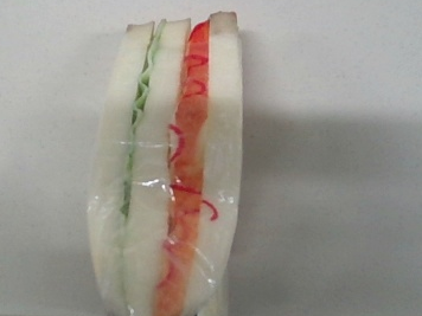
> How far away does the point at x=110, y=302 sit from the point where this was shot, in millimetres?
The camera is 135 millimetres from the point at x=110, y=302.
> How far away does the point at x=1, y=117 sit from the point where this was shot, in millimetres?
The camera is 223 millimetres from the point at x=1, y=117.
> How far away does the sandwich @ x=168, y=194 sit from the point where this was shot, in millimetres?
The camera is 148 millimetres from the sandwich @ x=168, y=194.
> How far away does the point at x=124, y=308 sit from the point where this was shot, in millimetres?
The camera is 134 millimetres from the point at x=124, y=308.
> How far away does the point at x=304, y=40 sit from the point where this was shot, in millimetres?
The camera is 217 millimetres from the point at x=304, y=40.
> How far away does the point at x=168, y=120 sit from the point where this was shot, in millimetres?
The camera is 163 millimetres from the point at x=168, y=120.
